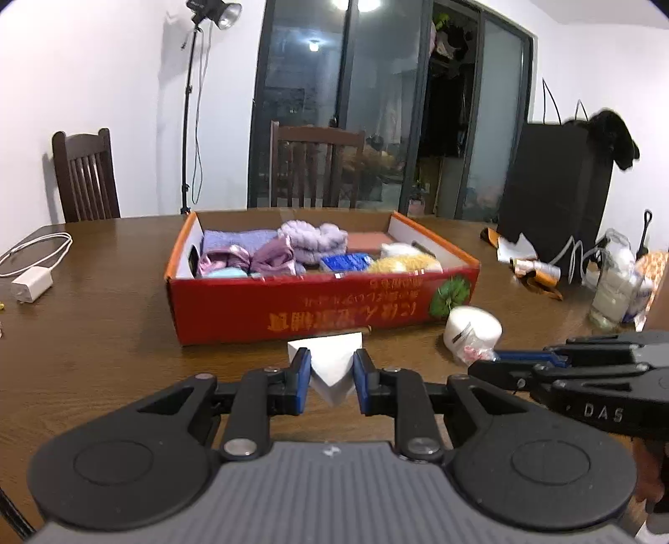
**Question:** Depth reading at the spot at [320, 120]?
**Answer:** Roughly 1.93 m.

**Question:** Depth reading at the spot at [118, 74]?
**Answer:** Roughly 0.83 m.

**Question:** Depth reading at the spot at [187, 29]?
**Answer:** Roughly 1.27 m.

**Question:** Depth reading at the spot at [321, 52]?
**Answer:** Roughly 1.69 m.

**Question:** Depth reading at the spot at [88, 265]?
**Answer:** Roughly 0.38 m.

**Question:** Depth reading at the spot at [470, 119]?
**Answer:** Roughly 2.13 m.

